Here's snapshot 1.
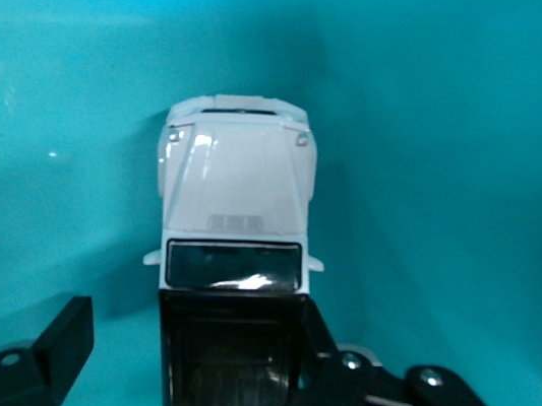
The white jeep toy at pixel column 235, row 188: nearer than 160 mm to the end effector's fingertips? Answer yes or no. Yes
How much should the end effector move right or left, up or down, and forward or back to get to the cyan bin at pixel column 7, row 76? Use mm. Should be 61 mm to the left, 94 mm up and 23 mm back.
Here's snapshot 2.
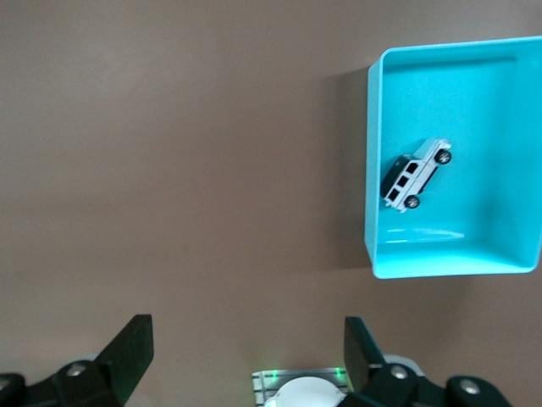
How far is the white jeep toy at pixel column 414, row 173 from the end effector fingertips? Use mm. The white jeep toy at pixel column 414, row 173 is 426 mm away.
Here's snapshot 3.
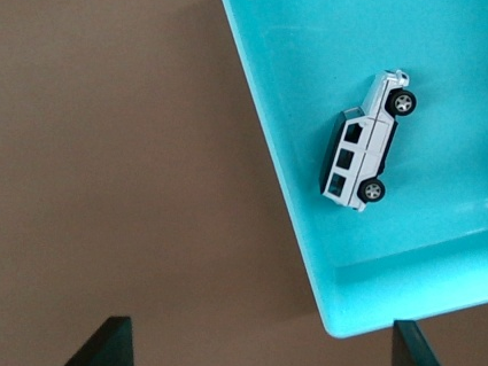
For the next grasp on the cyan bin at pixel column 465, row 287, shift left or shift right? Looks like right.
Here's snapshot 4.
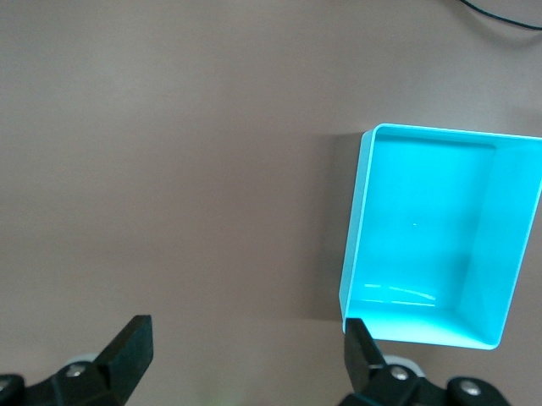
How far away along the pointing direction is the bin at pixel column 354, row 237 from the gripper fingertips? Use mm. Estimated 339 mm.
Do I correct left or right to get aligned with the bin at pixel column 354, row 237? The answer is right.
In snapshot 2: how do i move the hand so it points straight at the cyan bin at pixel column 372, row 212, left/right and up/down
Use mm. Shift it 170 mm to the right and 7 mm up.
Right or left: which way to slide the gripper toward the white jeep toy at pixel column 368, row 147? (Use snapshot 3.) Right for the white jeep toy at pixel column 368, row 147.
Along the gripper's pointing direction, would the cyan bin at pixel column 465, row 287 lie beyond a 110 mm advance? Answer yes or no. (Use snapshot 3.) Yes
